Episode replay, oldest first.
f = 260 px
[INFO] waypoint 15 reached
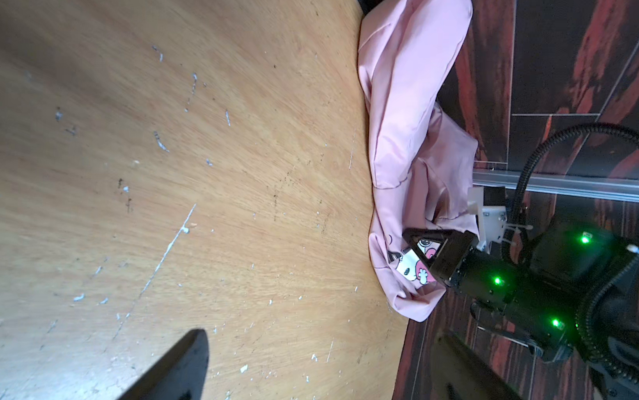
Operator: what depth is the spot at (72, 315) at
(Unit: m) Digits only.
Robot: 0.137
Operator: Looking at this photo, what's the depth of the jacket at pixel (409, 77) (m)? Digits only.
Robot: 0.303
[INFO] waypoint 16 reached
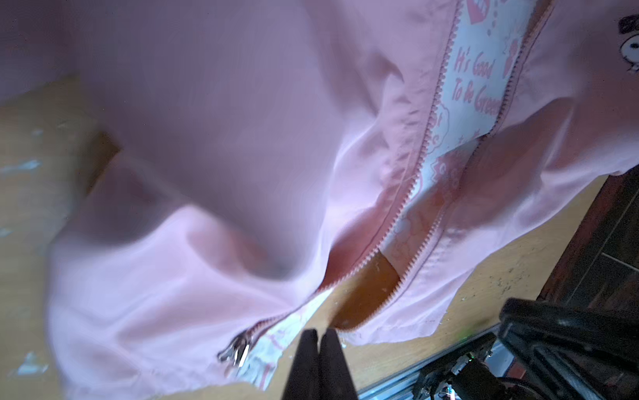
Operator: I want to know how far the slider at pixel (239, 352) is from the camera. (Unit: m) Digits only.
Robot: 0.188
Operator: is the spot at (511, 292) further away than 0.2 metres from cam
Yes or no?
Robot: yes
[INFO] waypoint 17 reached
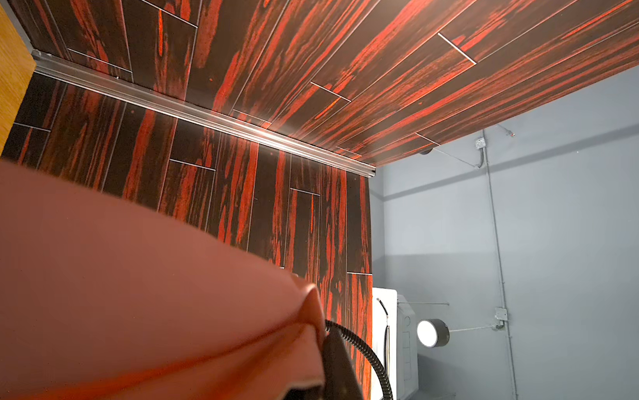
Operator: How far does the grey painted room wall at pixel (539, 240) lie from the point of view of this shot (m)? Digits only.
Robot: 2.207
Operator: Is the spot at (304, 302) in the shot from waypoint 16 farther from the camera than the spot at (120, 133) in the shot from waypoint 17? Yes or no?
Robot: no
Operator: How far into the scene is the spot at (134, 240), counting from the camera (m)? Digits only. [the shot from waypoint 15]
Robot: 0.155
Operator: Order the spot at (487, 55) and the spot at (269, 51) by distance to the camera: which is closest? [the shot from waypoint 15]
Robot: spot at (269, 51)
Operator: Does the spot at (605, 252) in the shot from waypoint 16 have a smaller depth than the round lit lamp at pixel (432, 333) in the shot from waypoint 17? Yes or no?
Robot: yes
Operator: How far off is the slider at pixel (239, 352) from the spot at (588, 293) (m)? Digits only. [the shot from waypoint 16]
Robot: 0.708
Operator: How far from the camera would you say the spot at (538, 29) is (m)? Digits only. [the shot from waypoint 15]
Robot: 0.307
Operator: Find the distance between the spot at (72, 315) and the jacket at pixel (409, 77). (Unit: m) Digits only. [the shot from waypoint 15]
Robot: 0.342
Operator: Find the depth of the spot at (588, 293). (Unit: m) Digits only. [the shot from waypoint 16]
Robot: 0.546
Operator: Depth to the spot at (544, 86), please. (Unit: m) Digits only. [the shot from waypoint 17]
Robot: 0.517
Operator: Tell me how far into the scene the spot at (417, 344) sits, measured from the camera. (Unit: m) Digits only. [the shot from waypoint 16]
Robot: 0.361
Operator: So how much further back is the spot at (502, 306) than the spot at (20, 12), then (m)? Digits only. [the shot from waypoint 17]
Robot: 1.895
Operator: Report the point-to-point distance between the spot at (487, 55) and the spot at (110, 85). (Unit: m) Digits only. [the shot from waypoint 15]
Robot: 0.433
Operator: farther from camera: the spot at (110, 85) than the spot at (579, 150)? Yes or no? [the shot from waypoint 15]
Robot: no
